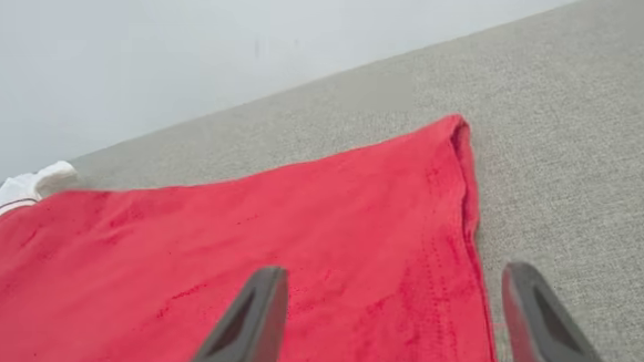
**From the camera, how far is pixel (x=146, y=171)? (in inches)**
16.5 inches

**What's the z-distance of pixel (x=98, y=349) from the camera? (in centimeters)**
24.4 centimeters

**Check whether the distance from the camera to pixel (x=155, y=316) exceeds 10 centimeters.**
yep

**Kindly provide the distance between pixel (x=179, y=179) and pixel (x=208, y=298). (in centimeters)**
15.2 centimeters

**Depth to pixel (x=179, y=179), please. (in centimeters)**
37.7 centimeters

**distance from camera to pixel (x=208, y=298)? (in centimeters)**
24.0 centimeters

